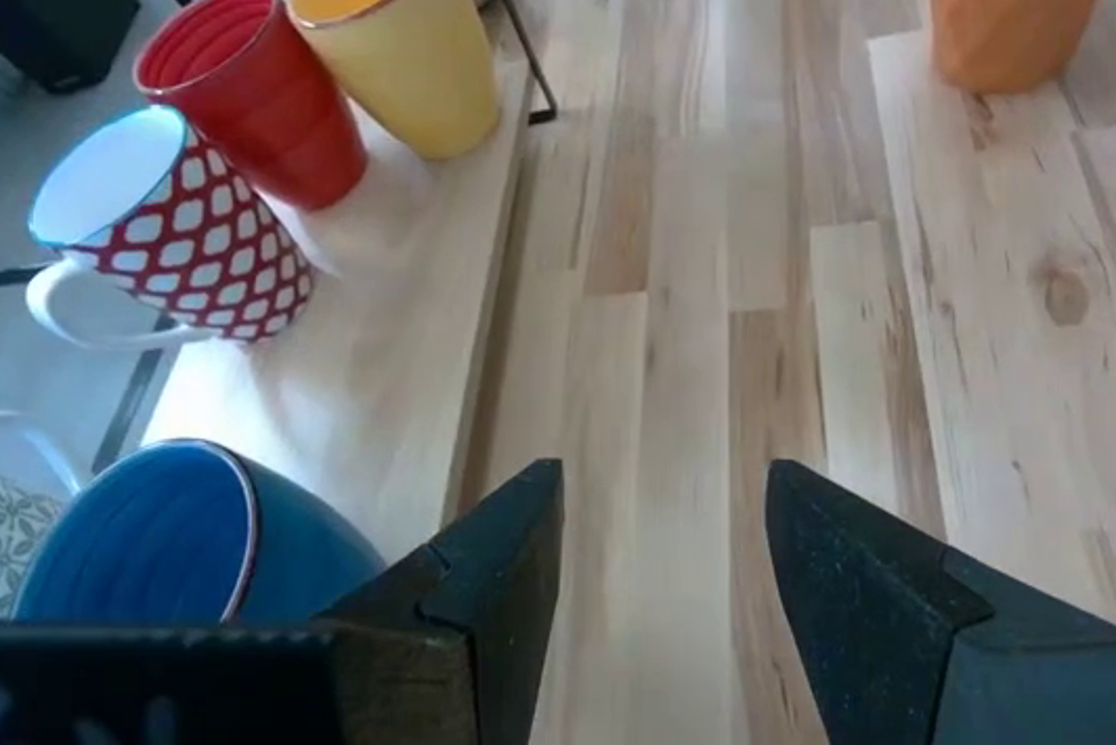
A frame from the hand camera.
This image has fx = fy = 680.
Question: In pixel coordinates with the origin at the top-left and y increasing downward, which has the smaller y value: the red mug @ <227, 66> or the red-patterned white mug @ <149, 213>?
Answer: the red mug

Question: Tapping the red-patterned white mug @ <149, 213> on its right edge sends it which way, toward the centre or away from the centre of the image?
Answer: away from the centre

